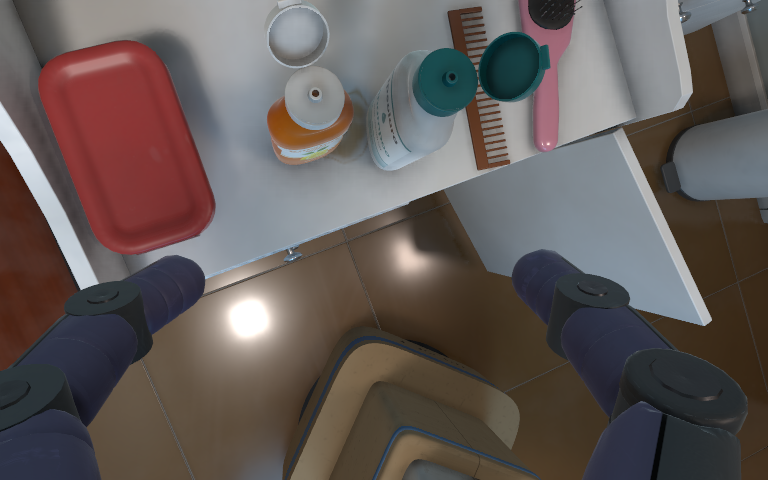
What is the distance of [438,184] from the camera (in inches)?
19.50

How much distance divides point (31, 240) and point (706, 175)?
1.58 m

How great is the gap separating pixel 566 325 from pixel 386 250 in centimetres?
117.3

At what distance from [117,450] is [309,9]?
50.75 inches

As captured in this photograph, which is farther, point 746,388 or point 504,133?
point 746,388

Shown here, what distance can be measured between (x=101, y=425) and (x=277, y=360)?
0.46 meters

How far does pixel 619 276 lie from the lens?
28.09 inches

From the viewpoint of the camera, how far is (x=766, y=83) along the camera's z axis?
1392 millimetres

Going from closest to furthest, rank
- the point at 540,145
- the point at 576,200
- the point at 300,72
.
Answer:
the point at 300,72 → the point at 540,145 → the point at 576,200

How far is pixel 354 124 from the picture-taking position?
0.47 meters

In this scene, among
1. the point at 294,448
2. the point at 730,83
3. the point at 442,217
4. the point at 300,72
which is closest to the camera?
the point at 300,72

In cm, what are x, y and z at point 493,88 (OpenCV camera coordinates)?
(7.2, -10.0, 29.7)

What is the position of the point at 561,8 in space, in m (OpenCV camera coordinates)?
(0.194, -0.253, 0.492)

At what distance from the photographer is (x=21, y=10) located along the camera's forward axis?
40.8cm

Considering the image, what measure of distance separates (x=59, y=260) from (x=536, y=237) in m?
0.77

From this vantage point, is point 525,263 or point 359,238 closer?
point 525,263

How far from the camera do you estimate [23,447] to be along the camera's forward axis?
0.220 feet

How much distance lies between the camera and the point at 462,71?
29.3cm

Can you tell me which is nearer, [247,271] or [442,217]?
[247,271]

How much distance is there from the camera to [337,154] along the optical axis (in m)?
0.47

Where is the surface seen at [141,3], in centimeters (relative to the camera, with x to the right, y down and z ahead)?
(-23.1, -22.5, 42.8)

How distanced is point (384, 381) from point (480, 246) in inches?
16.98

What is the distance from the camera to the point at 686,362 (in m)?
0.09
